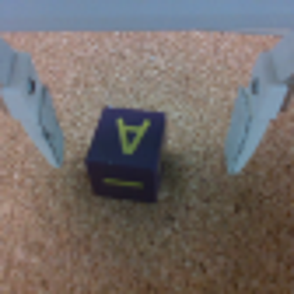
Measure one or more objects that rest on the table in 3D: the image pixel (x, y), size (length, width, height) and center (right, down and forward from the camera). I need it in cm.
- dark purple cube: [124, 155]; [3.6, 3.4, 3.4]; [-0.9, 0.5, 19.0] cm

